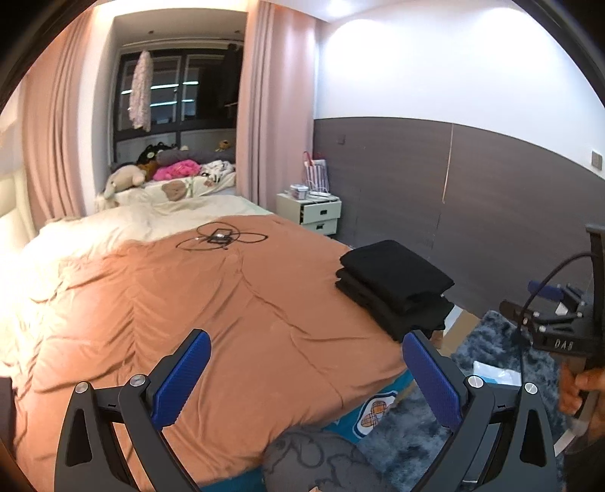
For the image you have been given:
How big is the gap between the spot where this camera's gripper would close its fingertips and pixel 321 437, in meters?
0.253

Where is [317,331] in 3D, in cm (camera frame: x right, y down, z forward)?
(3.2, 16.2, 51.7)

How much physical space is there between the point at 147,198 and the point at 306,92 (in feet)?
5.133

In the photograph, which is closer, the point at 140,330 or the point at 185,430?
the point at 185,430

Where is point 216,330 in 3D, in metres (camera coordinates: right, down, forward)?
(-0.203, 0.161, 0.498)

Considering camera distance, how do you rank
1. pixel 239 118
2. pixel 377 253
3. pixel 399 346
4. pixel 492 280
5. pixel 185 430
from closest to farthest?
pixel 185 430 < pixel 399 346 < pixel 377 253 < pixel 492 280 < pixel 239 118

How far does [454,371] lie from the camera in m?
0.068

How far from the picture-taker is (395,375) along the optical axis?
16.98 inches

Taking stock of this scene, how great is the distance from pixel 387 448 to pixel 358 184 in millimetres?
1669

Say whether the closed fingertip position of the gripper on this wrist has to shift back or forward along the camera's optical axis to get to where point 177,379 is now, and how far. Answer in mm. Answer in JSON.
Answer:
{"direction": "back", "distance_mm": 57}

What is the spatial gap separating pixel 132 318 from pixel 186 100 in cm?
237.3

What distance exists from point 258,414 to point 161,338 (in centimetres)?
30.8

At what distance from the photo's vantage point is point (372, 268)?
588 mm

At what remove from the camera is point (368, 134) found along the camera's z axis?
4.905 ft

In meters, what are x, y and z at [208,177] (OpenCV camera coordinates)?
(-0.740, -0.656, 1.623)

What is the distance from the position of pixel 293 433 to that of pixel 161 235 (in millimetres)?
1042

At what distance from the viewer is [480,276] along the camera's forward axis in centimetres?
109.6

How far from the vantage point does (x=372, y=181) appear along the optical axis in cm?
158.9

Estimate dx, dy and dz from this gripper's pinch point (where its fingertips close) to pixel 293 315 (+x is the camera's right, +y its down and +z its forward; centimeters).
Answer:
(-2.5, 10.0, 43.0)

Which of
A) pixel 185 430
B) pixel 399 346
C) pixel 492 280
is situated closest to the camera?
pixel 185 430

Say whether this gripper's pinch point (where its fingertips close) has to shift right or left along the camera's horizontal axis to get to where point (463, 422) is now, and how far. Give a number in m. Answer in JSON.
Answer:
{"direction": "right", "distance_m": 0.049}

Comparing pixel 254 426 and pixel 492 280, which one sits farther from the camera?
pixel 492 280

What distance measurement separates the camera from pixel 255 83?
1.324 metres

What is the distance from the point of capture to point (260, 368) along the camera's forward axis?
41.7cm

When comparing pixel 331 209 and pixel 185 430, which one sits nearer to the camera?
pixel 185 430

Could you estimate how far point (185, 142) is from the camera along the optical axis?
1.992m

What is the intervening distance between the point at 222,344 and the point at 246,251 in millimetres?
451
